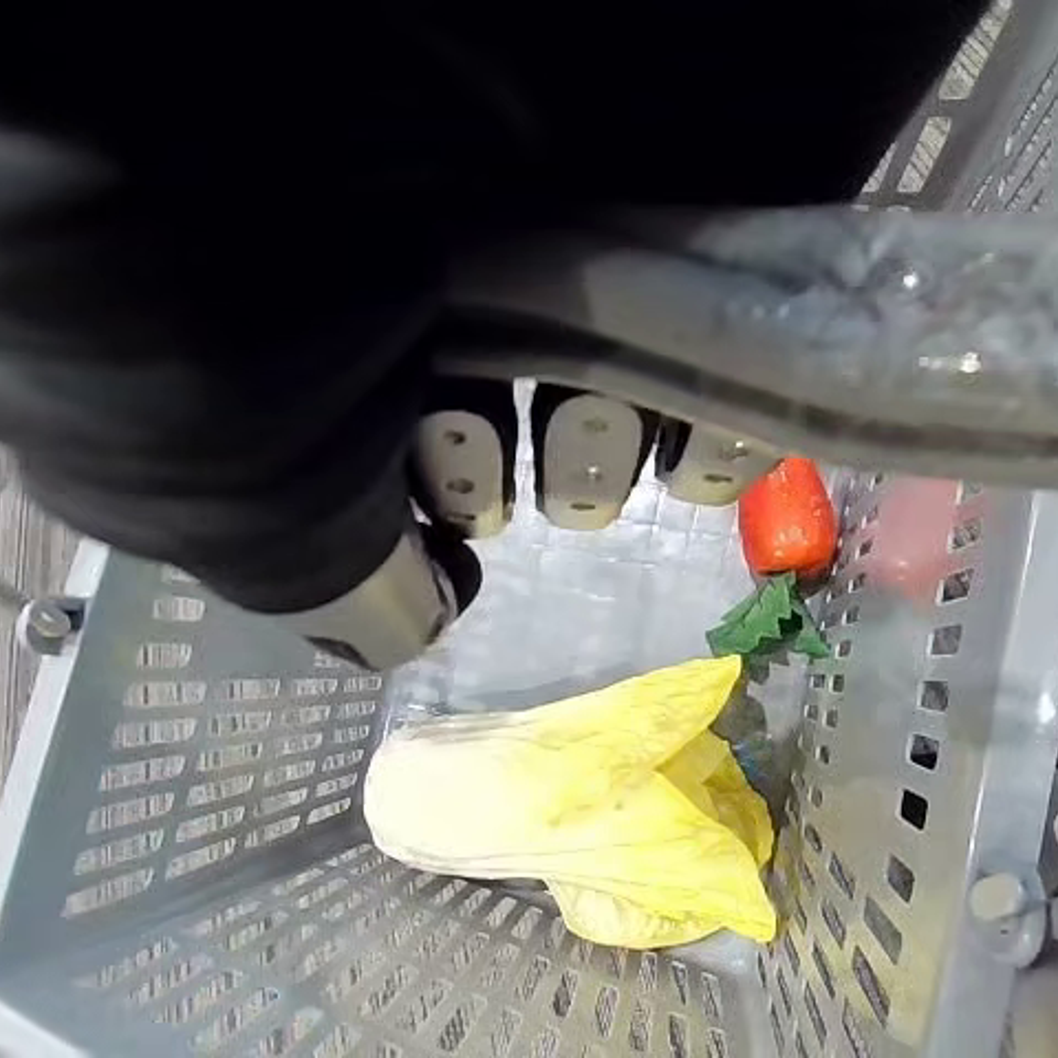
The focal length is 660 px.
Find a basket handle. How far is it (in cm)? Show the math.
Location: (887, 289)
Edges: (817, 457), (823, 208)
Apparent size = sqrt((823 - 817)^2 + (457 - 208)^2) = 249 px
Real size ≈ 2.0 cm
Depth = focal length * real size / apparent size = 660 * 2.0 / 249 = 5.3 cm
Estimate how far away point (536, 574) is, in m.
0.410
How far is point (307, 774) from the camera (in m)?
0.348
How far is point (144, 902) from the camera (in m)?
0.261
